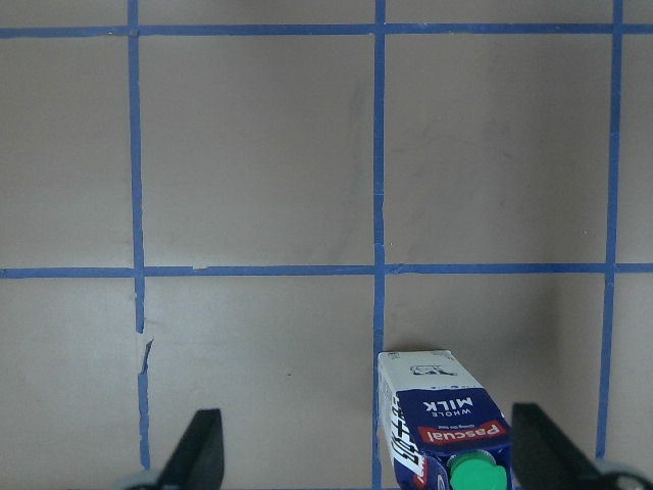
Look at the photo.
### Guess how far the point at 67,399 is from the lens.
49.6 cm

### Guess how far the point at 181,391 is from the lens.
49.7 cm

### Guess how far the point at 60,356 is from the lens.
49.3 cm

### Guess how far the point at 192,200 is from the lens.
48.0 cm

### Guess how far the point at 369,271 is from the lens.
48.8 cm

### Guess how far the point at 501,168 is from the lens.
48.0 cm

